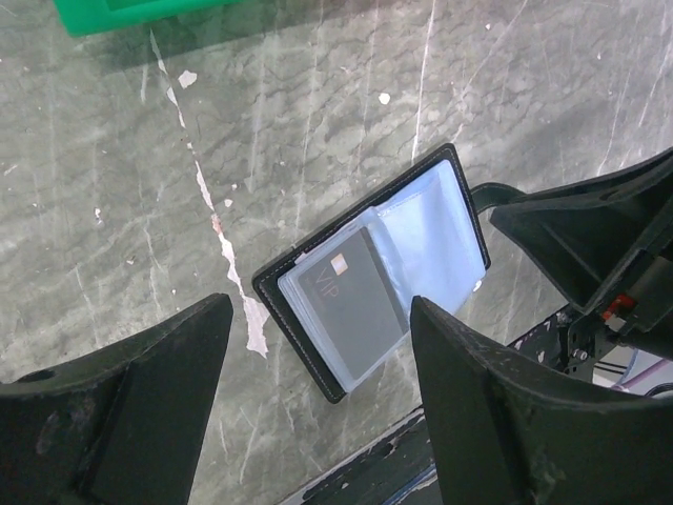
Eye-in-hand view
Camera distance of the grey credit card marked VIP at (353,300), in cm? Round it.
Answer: approx. 25 cm
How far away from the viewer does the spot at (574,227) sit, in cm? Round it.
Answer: approx. 22 cm
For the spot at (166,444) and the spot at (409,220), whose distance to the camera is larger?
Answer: the spot at (409,220)
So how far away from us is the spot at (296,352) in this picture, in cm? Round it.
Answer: approx. 25 cm
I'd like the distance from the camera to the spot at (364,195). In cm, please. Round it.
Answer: approx. 25 cm
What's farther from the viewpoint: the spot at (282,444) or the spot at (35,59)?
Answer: the spot at (282,444)
